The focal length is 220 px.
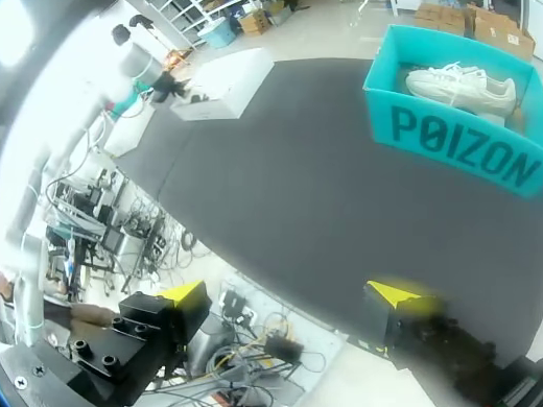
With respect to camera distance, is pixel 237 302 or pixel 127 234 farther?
pixel 127 234

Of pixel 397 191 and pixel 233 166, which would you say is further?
pixel 233 166

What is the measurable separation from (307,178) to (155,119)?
1147 mm

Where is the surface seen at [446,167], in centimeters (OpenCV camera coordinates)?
(35.3, -7.5, 34.0)

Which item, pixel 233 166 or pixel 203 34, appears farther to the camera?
pixel 203 34

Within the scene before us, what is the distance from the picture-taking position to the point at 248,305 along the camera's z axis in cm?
114.9

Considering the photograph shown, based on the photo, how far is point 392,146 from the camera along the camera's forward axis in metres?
0.42

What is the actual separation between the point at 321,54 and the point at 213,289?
236.1 centimetres

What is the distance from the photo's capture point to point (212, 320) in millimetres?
1145

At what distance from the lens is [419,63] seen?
40.2cm

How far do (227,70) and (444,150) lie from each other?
736 millimetres

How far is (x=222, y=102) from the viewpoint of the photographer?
642 mm

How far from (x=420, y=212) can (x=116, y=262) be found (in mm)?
2319

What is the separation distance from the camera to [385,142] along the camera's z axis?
417 millimetres

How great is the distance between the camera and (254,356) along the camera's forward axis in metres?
0.97

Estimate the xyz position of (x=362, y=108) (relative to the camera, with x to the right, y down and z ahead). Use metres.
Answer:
(0.227, -0.243, 0.485)

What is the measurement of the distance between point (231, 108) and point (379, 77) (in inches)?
18.75

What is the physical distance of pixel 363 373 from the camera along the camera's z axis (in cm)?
80.9

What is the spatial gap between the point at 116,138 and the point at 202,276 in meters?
1.15

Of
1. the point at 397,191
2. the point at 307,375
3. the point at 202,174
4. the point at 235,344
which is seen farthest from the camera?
the point at 235,344

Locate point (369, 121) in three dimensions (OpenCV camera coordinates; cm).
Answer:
(23.0, -19.8, 46.4)

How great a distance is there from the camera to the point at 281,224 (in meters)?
0.48

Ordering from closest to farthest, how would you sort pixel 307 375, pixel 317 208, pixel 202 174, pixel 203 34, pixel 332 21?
1. pixel 317 208
2. pixel 202 174
3. pixel 307 375
4. pixel 332 21
5. pixel 203 34
